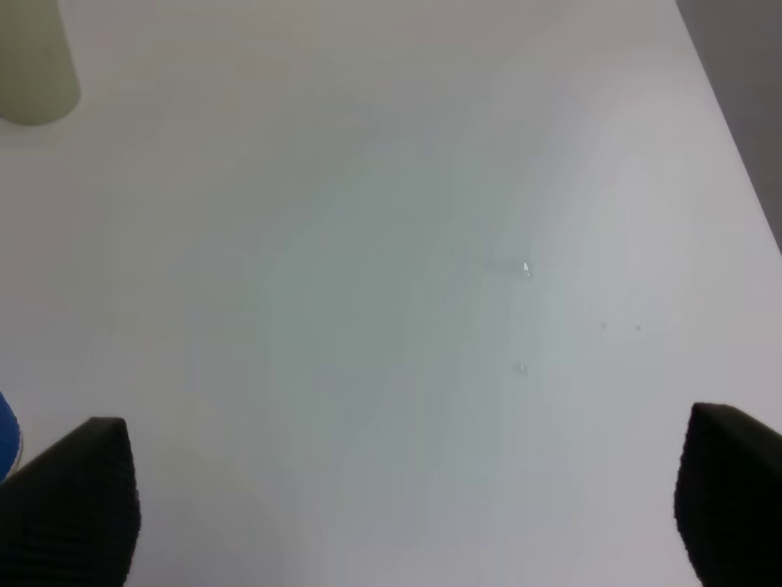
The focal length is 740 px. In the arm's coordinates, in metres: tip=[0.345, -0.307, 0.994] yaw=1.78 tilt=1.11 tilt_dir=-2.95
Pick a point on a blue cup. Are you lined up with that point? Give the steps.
Blue cup: pixel (6, 442)
Going straight down, the gripper lands: below the image
Error right in the image ≈ -0.155 m
Error up in the image ≈ 0.111 m
Image right, in the arm's axes = (cos(yaw), sin(yaw)) = (cos(1.78), sin(1.78)) = (-0.208, 0.978)
Image up, in the arm's axes = (-sin(yaw), cos(yaw)) = (-0.978, -0.208)
Move = error right * image right + error up * image up = -0.155 * (-0.208, 0.978) + 0.111 * (-0.978, -0.208) = (-0.076, -0.175) m
New position = tip + move = (0.345, -0.307) + (-0.076, -0.175) = (0.269, -0.482) m
Distance to move = sqrt((-0.076)^2 + (-0.175)^2) = 0.191 m
Lined up (within 0.02 m)? 0.191 >= 0.02, so no
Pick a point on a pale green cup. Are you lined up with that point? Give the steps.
Pale green cup: pixel (36, 67)
Going straight down, the gripper lands: below the image
Error right in the image ≈ -0.196 m
Error up in the image ≈ 0.334 m
Image right, in the arm's axes = (cos(yaw), sin(yaw)) = (cos(1.78), sin(1.78)) = (-0.208, 0.978)
Image up, in the arm's axes = (-sin(yaw), cos(yaw)) = (-0.978, -0.208)
Move = error right * image right + error up * image up = -0.196 * (-0.208, 0.978) + 0.334 * (-0.978, -0.208) = (-0.286, -0.261) m
New position = tip + move = (0.345, -0.307) + (-0.286, -0.261) = (0.059, -0.568) m
Distance to move = sqrt((-0.286)^2 + (-0.261)^2) = 0.387 m
Lined up (within 0.02 m)? 0.387 >= 0.02, so no
